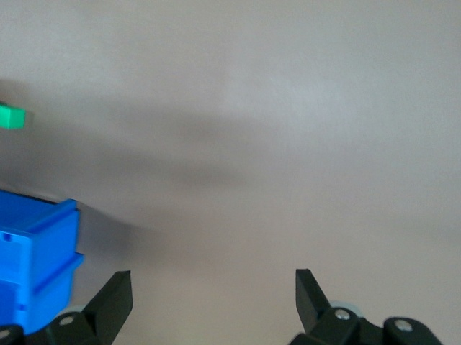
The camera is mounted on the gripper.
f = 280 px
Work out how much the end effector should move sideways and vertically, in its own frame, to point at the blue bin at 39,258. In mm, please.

Left 302 millimetres / down 112 millimetres.

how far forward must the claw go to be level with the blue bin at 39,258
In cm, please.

28 centimetres.

